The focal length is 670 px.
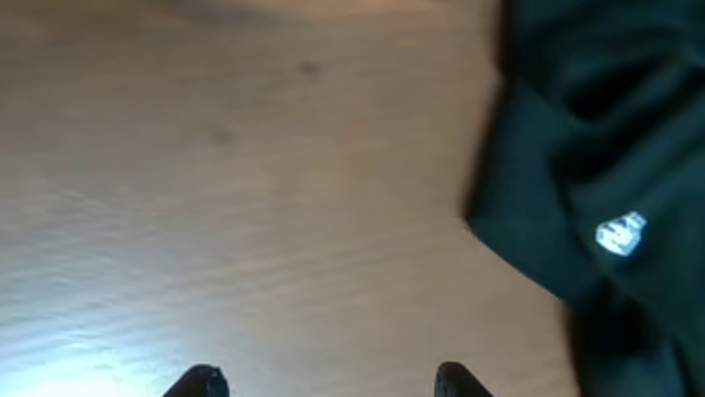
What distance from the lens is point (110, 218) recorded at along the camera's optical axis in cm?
20.3

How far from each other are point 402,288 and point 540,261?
0.06 meters

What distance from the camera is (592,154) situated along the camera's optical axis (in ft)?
0.86

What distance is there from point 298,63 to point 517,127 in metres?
0.09

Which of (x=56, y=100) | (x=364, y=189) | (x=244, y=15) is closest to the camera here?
(x=56, y=100)

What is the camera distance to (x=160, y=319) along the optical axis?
0.21m

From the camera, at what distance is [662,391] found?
0.910 ft

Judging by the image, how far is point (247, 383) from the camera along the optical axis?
0.744ft

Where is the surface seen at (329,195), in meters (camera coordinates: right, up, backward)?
(-0.008, 0.001, -0.234)

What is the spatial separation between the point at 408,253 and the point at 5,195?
13.7 cm

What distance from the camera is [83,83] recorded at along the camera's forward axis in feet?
0.64

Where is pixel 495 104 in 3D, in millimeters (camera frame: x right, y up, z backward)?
(55, 37, -261)

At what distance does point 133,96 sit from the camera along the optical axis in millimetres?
202

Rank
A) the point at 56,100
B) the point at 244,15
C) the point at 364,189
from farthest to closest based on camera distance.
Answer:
the point at 364,189
the point at 244,15
the point at 56,100

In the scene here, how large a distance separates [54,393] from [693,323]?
233 millimetres

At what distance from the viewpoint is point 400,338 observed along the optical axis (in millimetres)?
252

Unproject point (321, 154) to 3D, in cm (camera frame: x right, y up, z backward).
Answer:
(-1.1, 1.6, -23.2)

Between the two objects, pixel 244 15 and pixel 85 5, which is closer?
pixel 85 5

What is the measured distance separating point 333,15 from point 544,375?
0.17 meters

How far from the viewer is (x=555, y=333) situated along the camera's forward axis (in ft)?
0.93

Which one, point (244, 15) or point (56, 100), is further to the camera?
point (244, 15)

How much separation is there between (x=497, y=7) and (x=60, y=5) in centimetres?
15.8

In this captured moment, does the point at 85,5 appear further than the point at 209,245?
No
